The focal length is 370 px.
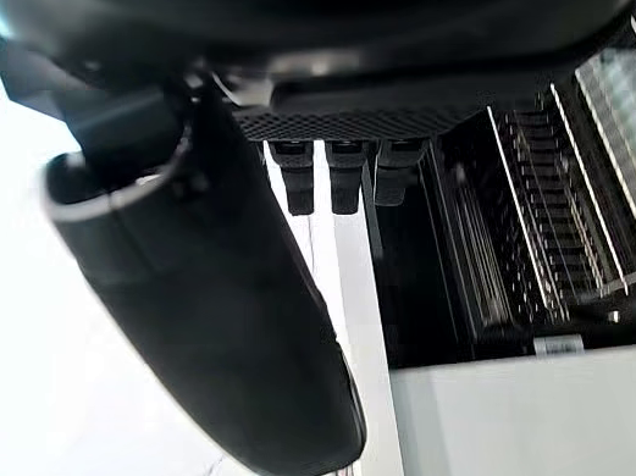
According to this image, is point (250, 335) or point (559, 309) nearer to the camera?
point (250, 335)

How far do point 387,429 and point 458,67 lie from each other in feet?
1.105

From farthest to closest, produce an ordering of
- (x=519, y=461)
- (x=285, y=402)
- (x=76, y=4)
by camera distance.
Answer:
(x=519, y=461) > (x=285, y=402) > (x=76, y=4)

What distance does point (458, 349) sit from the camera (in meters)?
0.395

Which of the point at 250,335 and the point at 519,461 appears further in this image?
the point at 519,461

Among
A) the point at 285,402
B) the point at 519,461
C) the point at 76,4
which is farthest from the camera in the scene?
the point at 519,461

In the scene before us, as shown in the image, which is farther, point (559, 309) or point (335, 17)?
point (559, 309)

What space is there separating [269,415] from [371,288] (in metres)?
0.318

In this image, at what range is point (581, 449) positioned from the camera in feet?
1.154

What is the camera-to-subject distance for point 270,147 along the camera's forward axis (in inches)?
4.74

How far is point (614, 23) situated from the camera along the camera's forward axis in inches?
1.80

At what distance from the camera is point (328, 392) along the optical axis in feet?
0.232

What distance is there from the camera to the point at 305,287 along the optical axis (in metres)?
0.064

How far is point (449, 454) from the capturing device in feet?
1.137

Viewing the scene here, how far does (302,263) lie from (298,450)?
0.039 metres

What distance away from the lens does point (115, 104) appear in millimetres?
47

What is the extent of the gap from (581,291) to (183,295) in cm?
50.0

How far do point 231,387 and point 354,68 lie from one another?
5.2 cm

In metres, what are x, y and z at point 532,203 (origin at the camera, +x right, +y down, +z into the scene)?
(0.278, -0.045, 0.473)

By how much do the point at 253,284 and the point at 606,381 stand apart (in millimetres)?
479

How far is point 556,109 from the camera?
52.1 centimetres

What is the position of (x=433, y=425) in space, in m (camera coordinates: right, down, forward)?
(0.115, 0.186, 0.357)

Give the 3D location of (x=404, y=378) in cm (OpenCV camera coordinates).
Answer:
(9.0, 14.6, 37.5)
